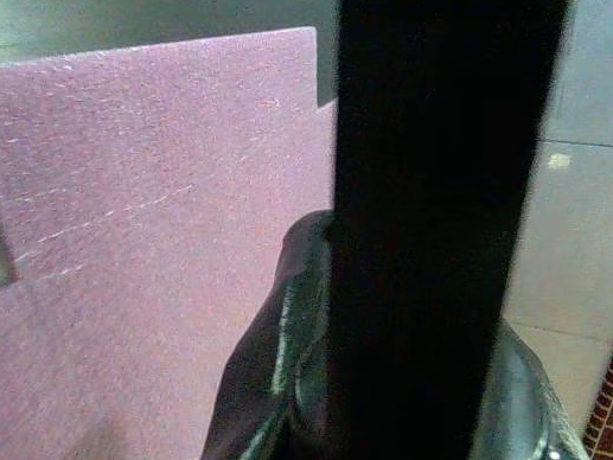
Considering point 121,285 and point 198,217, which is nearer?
point 121,285

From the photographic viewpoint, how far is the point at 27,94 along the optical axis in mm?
99

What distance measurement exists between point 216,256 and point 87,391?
0.200 ft

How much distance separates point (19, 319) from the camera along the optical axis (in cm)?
10.4

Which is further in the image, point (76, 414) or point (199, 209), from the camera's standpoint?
point (199, 209)

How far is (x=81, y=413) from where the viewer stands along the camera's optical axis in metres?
0.12

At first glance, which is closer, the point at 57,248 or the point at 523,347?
the point at 523,347

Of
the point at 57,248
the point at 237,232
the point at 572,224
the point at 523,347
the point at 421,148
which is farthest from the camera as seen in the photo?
the point at 572,224

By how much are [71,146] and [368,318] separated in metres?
0.09

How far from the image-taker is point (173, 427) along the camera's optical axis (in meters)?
0.16

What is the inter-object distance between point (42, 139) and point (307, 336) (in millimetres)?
74

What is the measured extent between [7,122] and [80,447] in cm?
7.9

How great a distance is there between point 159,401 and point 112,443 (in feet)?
0.06

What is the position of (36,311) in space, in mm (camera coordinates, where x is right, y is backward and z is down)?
(-58, -107, 17)

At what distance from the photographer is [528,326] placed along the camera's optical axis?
1.865 ft

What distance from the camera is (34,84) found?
10.0 cm

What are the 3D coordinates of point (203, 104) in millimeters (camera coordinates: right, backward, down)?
(-33, -157, -40)

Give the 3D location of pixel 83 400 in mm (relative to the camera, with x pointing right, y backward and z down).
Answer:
(-55, -122, 42)

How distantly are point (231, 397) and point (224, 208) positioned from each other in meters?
0.11

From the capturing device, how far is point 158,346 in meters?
0.15

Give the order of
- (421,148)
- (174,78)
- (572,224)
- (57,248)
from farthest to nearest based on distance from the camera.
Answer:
1. (572,224)
2. (174,78)
3. (57,248)
4. (421,148)

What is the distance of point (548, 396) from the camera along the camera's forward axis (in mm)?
65

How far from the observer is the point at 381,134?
0.162 ft
